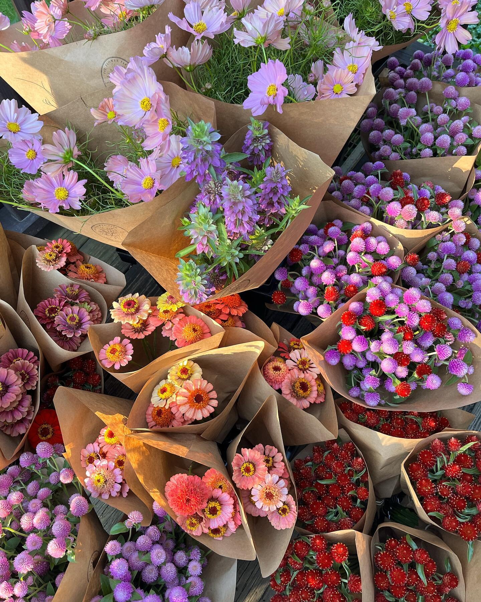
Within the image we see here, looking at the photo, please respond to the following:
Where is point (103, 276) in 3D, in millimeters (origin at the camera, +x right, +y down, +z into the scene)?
(-302, -54, 966)

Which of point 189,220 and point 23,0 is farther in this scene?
point 23,0

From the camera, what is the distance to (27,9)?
120 cm

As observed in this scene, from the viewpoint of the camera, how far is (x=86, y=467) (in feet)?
2.59

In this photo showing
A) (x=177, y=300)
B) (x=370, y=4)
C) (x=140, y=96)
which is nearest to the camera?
(x=140, y=96)

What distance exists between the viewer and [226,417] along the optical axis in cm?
81

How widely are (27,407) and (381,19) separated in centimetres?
120

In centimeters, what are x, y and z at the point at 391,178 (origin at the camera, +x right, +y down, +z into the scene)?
(35, -28, 102)

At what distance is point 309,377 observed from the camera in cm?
84

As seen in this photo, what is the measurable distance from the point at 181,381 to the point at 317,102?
1.85 ft

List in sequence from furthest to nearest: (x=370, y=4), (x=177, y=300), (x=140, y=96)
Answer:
(x=370, y=4)
(x=177, y=300)
(x=140, y=96)

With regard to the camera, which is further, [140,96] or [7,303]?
[7,303]

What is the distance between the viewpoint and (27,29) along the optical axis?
89 centimetres

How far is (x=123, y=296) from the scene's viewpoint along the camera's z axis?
3.43ft

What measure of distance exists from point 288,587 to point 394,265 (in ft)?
1.99

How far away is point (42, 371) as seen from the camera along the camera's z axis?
3.01 ft

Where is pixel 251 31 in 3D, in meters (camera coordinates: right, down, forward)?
(0.02, -0.47, 0.76)

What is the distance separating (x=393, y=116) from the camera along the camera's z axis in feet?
3.71

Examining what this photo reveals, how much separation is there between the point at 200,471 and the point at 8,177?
734 mm

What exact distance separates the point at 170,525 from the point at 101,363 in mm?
322

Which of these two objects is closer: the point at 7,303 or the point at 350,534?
the point at 350,534

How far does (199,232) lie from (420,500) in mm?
612

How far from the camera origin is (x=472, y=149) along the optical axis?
3.52ft
